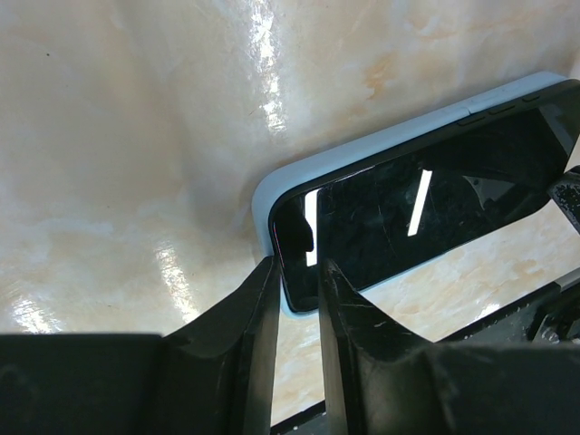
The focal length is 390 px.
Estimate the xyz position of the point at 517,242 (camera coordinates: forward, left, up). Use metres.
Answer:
(0.250, -0.148, -0.016)

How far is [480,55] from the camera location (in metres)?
0.150

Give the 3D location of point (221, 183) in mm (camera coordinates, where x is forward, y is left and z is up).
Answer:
(133, 23, 11)

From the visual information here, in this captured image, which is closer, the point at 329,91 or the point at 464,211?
the point at 329,91

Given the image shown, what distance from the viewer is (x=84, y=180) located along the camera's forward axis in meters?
0.113

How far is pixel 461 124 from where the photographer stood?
0.146 m

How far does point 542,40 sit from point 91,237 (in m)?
0.189

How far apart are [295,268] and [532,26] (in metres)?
0.135

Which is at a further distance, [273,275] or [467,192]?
[467,192]

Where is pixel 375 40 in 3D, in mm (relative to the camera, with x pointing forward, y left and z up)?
(127, -28, 58)

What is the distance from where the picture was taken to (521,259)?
268 mm

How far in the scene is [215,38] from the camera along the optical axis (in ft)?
0.349

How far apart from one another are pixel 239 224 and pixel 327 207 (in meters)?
0.033

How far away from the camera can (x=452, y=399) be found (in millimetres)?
30

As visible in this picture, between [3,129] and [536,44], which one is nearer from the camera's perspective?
[3,129]

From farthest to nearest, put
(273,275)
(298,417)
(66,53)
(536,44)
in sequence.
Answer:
(298,417) > (536,44) > (273,275) > (66,53)

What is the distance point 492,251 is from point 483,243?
0.016 m

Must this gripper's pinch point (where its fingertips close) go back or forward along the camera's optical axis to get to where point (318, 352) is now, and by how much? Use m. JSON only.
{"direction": "forward", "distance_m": 0.073}

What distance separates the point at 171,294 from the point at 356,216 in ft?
0.253

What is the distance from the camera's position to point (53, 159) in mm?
106

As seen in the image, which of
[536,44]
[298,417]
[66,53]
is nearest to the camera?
[66,53]

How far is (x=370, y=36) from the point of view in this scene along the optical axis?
0.412 ft

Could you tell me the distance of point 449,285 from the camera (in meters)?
0.245

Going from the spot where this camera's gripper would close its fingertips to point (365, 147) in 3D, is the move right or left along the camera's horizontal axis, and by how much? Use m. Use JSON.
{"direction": "right", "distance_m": 0.025}

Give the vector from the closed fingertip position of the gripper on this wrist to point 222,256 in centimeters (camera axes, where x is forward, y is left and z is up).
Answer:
(0.2, 2.8, 0.4)

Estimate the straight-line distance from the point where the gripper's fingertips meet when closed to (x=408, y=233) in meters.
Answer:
0.054

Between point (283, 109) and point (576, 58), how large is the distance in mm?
146
